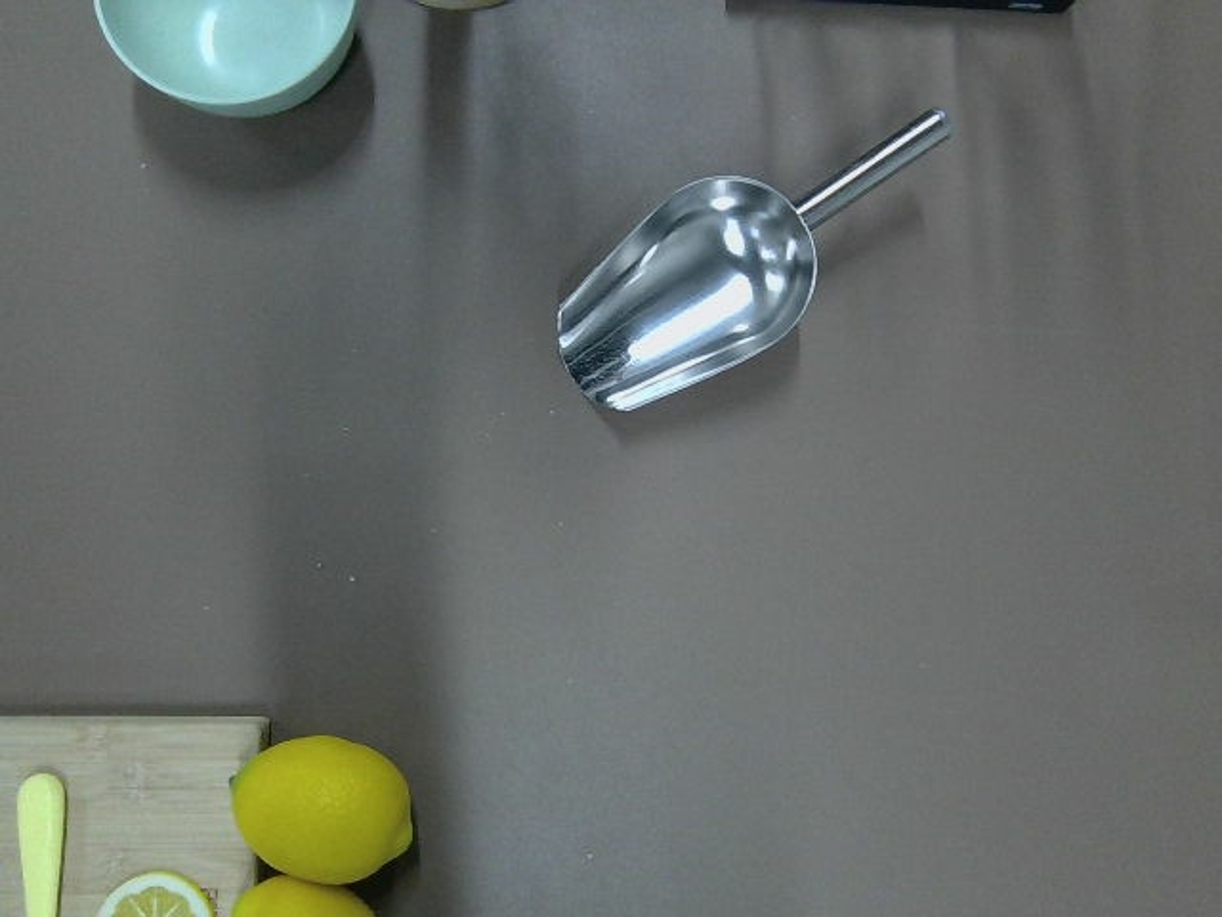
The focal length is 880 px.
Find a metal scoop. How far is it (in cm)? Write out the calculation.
Pixel: (707, 285)
Edge pixels: (698, 182), (807, 300)
Size in the image = sqrt((807 - 698)^2 + (300 - 182)^2) = 161 px
True size ≈ 8.6 cm
Depth = focal length * true size / size in the image = 880 * 8.6 / 161 = 47.0 cm
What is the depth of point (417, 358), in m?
0.494
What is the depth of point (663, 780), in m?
0.480
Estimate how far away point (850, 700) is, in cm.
48.8
